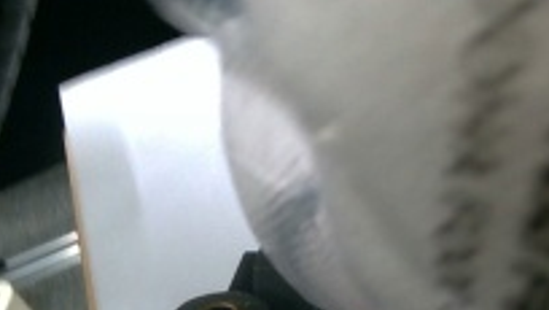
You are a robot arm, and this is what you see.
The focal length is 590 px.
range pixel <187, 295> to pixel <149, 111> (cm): 13.8
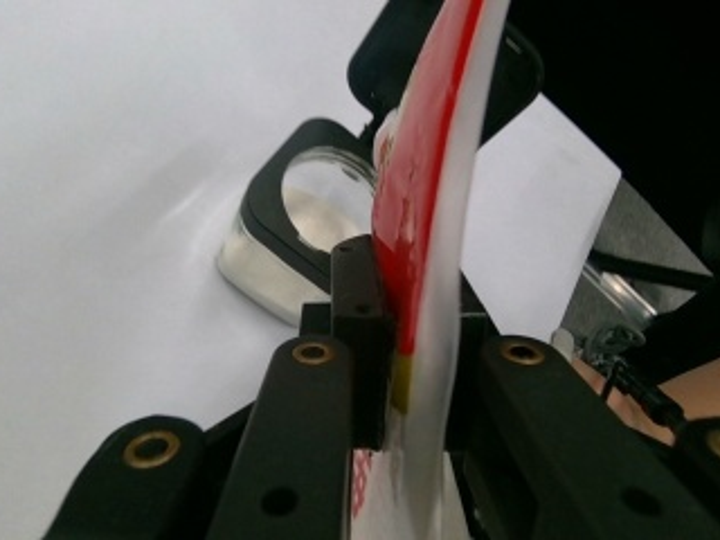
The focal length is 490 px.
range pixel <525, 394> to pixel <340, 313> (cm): 3.3
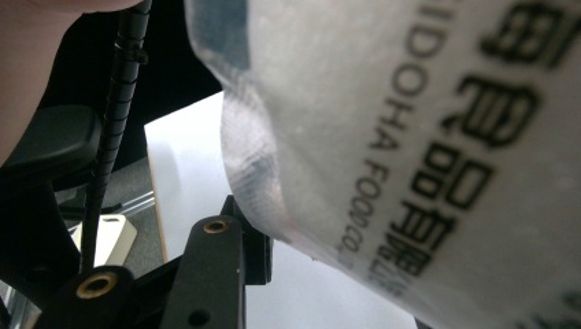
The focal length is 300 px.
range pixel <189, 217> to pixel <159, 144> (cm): 12.7
